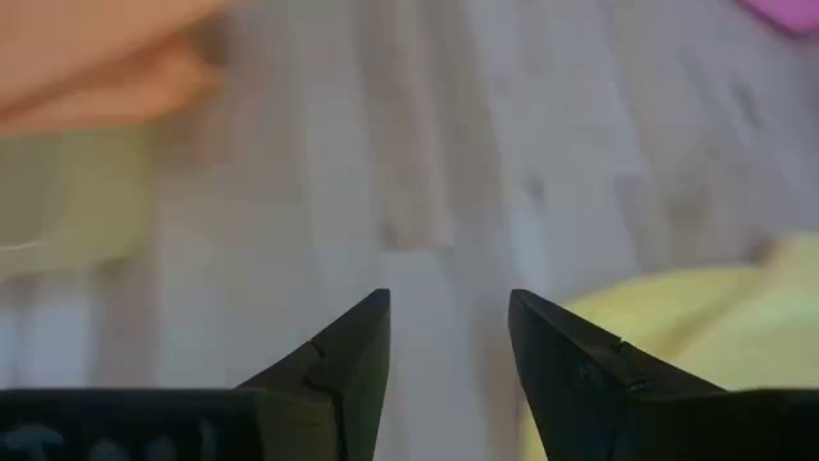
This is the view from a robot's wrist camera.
Determine the left-right offset of the orange towel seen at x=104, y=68 from the fingertips. (in cm) Format: JSON Count right as positive. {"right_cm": -18.6}
What depth would a depth sensor at the camera report for the orange towel, in cm? Format: JSON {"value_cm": 23.3}
